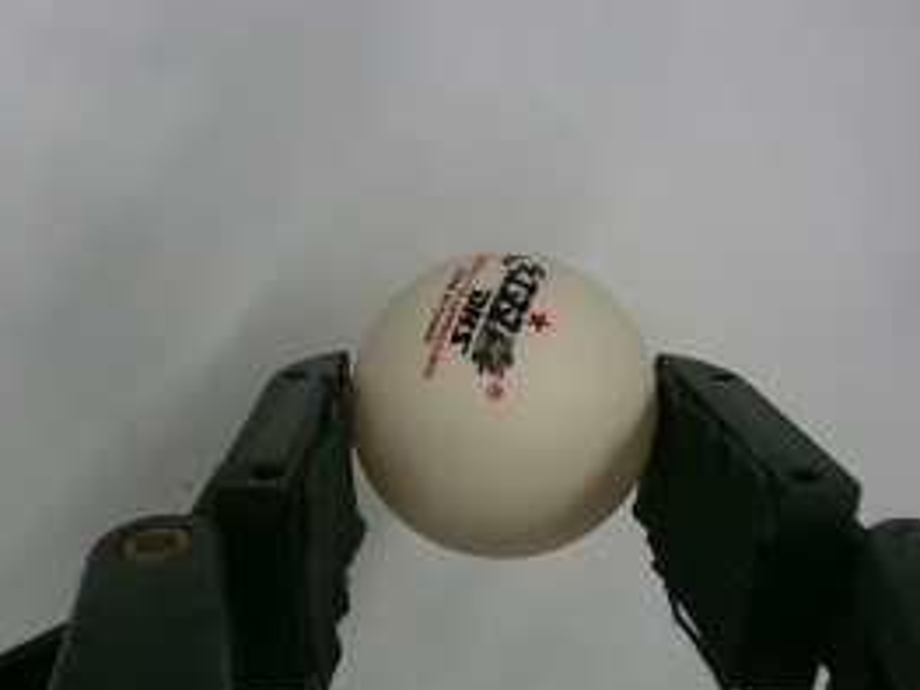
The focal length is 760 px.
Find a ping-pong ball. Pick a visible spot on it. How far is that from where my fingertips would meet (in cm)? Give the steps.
Where the fingertips would meet: at (499, 436), depth ≈ 11.2 cm
Ping-pong ball: at (505, 380), depth ≈ 8.5 cm
Ahead = object depth - fingertip depth = 8.5 - 11.2 = -2.7 cm
Right of the fingertips ≈ -0.2 cm
Down from the fingertips ≈ -0.8 cm
Distance = √(ahead² + right² + down²) = √((-2.7)² + (-0.2)² + (-0.8)²) = 2.8 cm
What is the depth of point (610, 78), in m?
0.182
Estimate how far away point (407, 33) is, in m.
0.178
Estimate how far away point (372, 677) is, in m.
0.173
